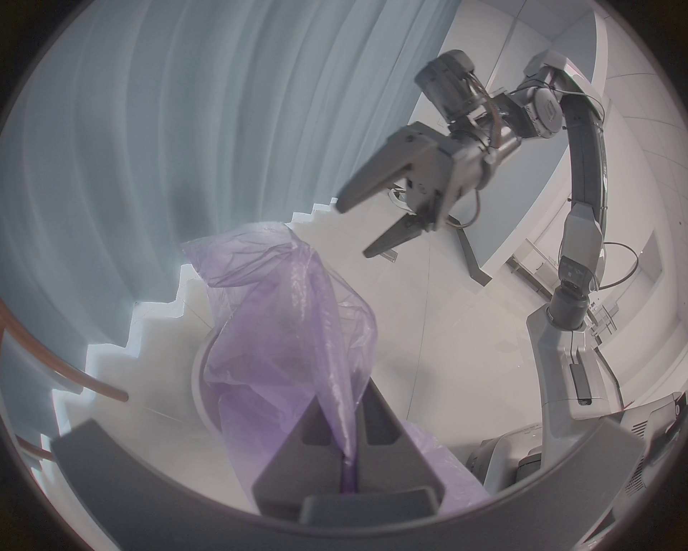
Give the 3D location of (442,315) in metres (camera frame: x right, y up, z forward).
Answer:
(0.487, -0.193, 0.842)

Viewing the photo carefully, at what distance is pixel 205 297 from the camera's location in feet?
1.683

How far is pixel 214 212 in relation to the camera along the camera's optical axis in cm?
43.8

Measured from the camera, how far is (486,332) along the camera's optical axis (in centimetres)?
82.3

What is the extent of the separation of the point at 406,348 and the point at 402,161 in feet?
2.314

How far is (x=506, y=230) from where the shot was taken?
3.207 feet

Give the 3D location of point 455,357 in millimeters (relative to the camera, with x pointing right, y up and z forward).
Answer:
(475, -346, 673)

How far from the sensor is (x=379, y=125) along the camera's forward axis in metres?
1.017

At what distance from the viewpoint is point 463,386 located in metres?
0.579

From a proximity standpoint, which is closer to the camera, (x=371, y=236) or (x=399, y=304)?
(x=399, y=304)

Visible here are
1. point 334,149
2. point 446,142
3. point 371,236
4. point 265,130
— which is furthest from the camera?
point 371,236

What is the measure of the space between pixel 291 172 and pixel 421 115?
1729mm

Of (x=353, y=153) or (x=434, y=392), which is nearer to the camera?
(x=434, y=392)

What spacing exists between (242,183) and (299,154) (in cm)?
27.0

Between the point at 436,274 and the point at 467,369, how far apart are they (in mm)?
604

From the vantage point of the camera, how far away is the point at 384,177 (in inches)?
4.40

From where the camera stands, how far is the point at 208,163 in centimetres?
34.6

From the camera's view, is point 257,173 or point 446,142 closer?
point 446,142

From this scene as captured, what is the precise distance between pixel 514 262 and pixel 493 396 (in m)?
1.848

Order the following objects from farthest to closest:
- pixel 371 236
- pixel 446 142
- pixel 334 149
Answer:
1. pixel 371 236
2. pixel 334 149
3. pixel 446 142

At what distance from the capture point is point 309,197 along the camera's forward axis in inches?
36.68

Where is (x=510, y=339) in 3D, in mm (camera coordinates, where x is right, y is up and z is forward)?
(991, -375, 836)

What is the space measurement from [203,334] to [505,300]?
5.803 feet
